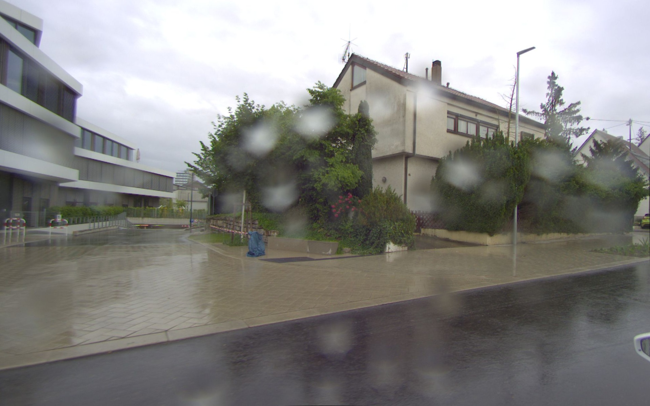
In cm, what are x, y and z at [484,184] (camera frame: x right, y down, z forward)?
(629, -79, 1335)

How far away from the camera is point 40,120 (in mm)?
27931

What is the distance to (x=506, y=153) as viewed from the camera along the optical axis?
1322 cm

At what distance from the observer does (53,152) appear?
30.5m

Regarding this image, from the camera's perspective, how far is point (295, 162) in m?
14.7

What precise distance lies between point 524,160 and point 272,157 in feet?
37.6

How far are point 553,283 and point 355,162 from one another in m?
11.1

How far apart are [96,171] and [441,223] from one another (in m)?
53.3

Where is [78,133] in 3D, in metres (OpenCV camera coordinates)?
(-25.37, -7.06, 33.89)

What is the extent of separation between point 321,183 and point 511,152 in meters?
7.72

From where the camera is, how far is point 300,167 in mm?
14122

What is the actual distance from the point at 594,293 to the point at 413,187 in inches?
392

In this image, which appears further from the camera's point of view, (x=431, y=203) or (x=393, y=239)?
(x=431, y=203)

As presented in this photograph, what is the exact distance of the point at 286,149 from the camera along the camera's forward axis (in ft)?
46.8

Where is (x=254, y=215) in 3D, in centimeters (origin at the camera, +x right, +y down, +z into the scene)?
(-318, 41, 1455)

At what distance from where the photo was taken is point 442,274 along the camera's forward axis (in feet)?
46.9

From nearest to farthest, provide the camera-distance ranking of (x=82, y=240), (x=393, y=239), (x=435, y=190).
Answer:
(x=393, y=239)
(x=435, y=190)
(x=82, y=240)

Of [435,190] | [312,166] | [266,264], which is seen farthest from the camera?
[435,190]

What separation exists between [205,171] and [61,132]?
18.4 meters

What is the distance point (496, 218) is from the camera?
13436 millimetres

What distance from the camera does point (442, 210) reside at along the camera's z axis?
47.5ft

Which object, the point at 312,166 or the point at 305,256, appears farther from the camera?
the point at 312,166

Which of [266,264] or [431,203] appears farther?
[431,203]
